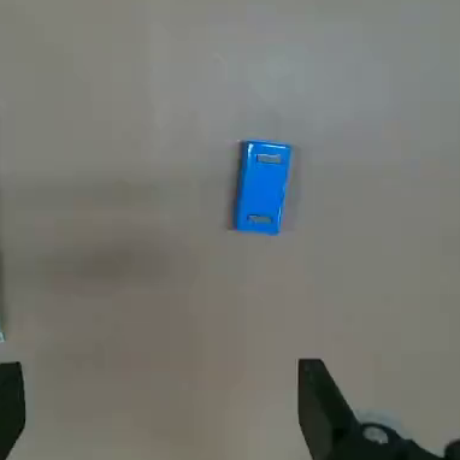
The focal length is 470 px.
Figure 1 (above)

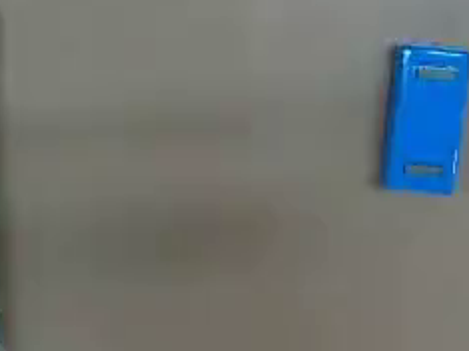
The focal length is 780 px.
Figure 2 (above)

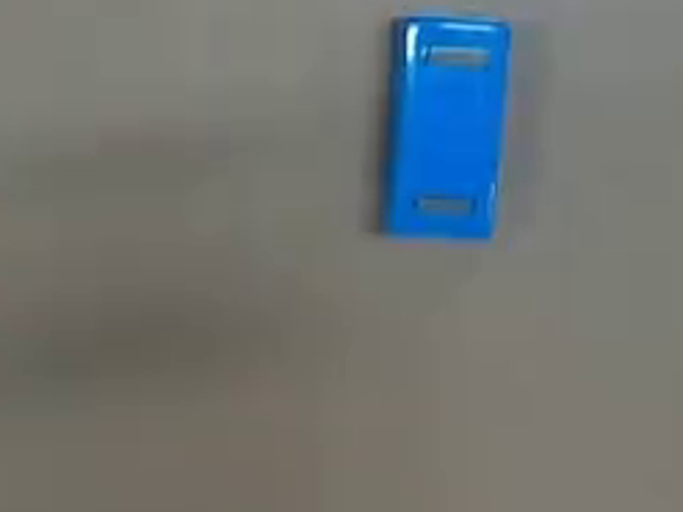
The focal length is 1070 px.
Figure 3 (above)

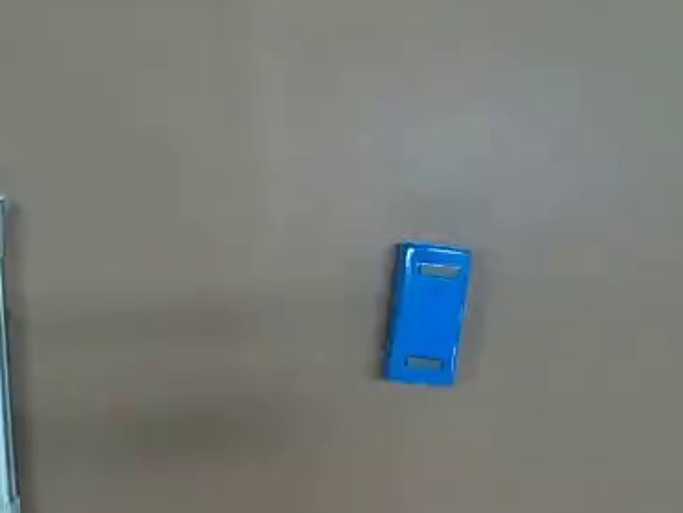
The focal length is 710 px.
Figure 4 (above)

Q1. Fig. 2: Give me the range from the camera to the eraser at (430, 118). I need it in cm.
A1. 56.7

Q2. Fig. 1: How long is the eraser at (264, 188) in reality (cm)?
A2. 10.9

